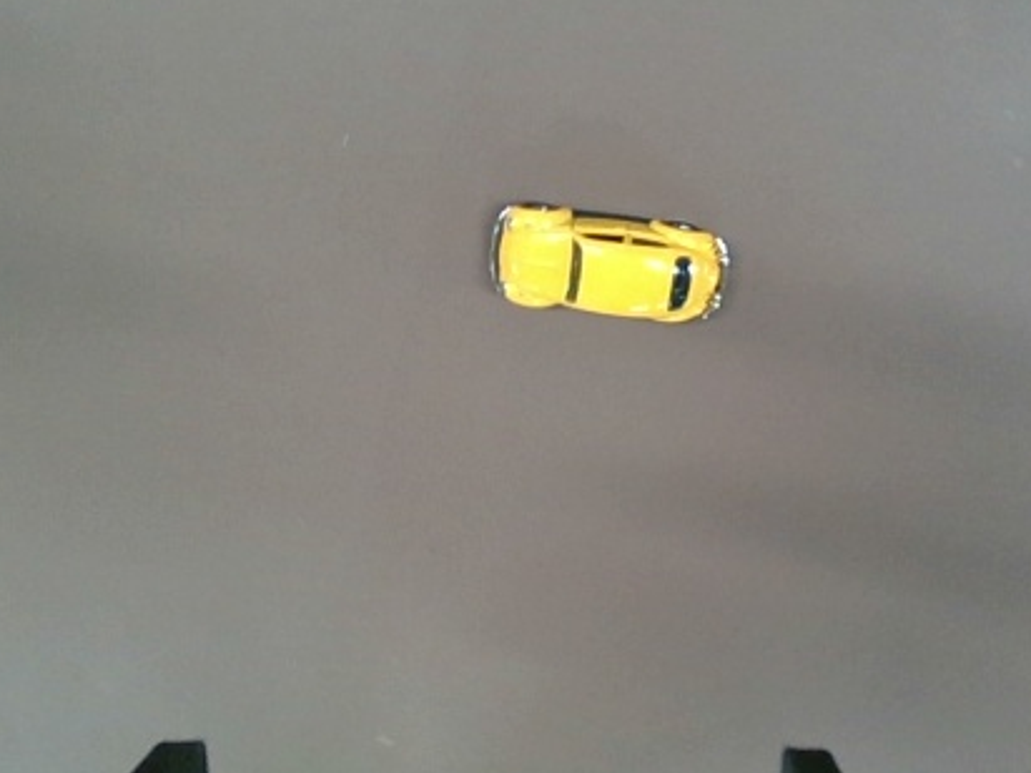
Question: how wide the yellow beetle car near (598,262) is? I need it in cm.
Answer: 4.6 cm

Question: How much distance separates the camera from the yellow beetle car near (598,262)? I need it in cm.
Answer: 44.4 cm

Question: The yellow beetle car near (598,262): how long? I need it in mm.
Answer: 110 mm

